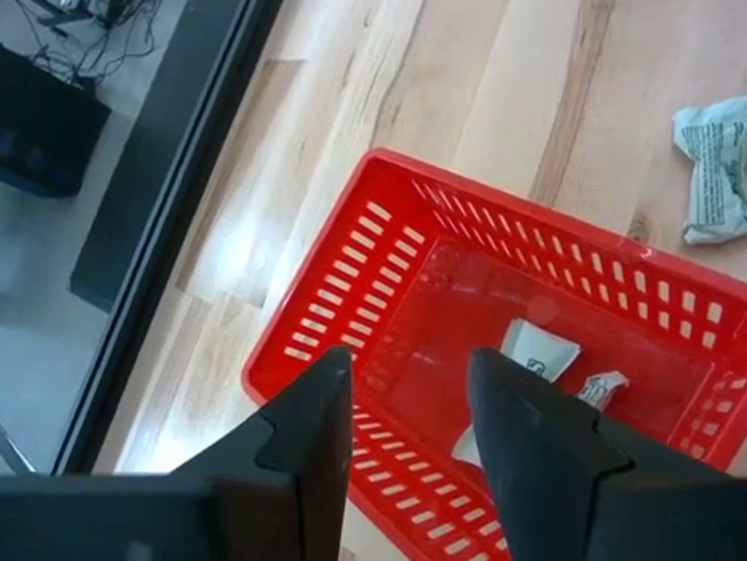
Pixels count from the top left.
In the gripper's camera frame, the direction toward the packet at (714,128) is up.
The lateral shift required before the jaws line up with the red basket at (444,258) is 2.6 centimeters right.
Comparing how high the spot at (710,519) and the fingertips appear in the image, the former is lower.
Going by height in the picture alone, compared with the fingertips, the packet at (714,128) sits higher.
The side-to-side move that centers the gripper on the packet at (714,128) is 11.6 centimeters right.
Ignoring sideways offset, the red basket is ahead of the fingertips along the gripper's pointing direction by 12.9 centimeters.
